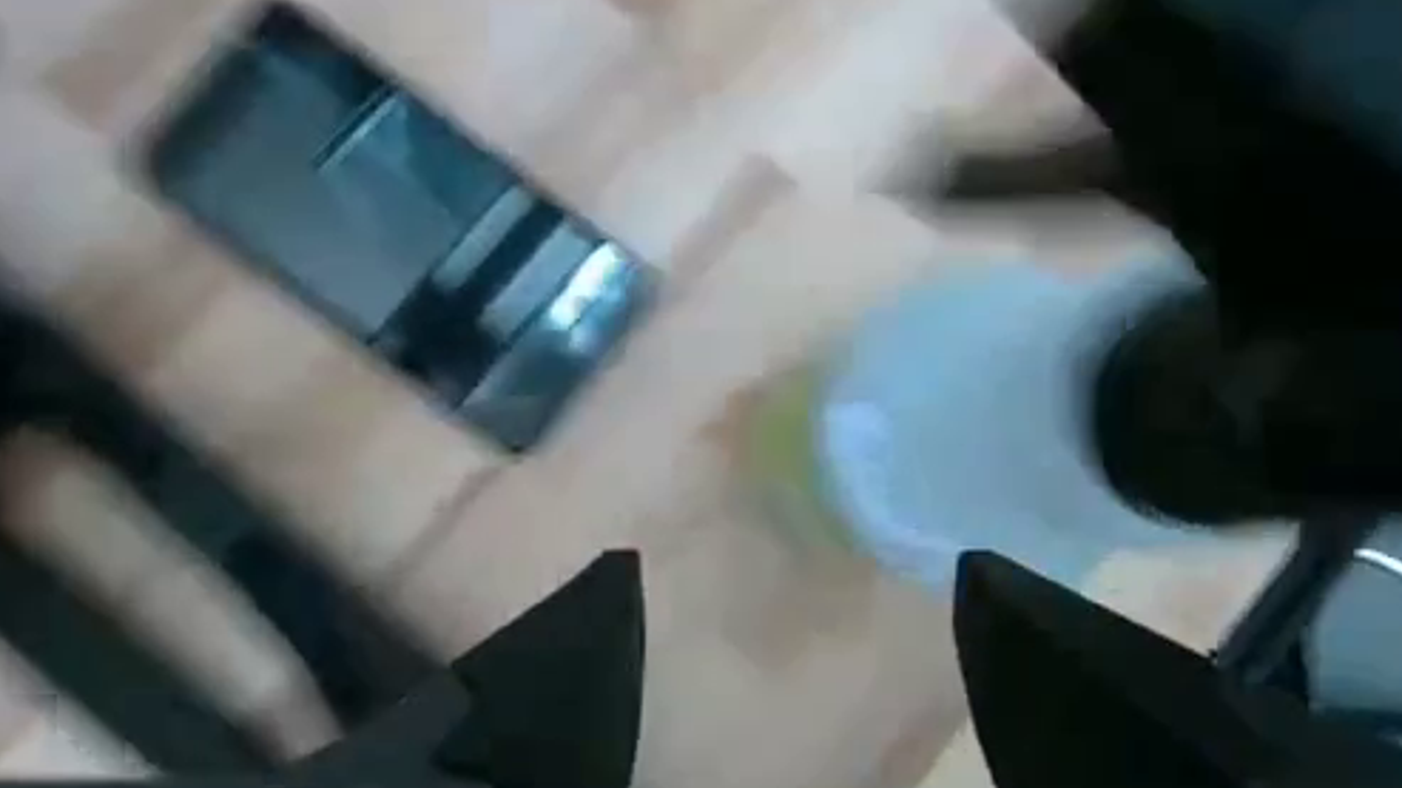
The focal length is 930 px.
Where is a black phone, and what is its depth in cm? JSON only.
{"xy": [396, 229], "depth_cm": 30.4}
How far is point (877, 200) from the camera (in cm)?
35.3
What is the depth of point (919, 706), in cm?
36.9
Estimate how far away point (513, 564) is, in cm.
32.6
